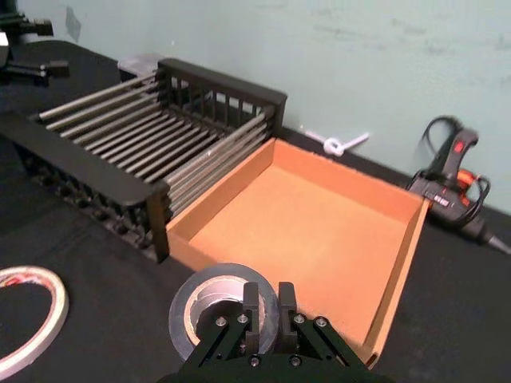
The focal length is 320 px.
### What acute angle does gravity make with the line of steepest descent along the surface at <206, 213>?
1°

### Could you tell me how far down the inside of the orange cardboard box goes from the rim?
0.038 metres

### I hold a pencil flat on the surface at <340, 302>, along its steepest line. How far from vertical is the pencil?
89°

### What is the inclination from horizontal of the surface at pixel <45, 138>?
1°

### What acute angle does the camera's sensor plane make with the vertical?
40°

